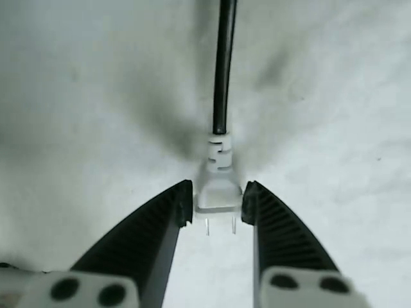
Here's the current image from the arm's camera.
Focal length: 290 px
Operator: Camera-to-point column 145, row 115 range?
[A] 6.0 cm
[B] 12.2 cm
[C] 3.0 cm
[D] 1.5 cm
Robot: B
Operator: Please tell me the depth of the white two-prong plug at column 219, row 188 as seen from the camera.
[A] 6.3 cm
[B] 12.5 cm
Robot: B
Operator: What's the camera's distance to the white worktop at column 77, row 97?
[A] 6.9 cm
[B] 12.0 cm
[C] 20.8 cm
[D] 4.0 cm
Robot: B
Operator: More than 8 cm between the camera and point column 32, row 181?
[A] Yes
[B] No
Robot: A
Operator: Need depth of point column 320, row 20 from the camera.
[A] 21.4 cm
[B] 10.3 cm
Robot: B
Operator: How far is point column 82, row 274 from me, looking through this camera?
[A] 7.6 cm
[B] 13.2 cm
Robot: A
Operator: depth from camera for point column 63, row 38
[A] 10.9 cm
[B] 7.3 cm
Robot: A
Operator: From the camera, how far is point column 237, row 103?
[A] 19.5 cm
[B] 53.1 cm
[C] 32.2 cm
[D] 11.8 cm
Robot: D
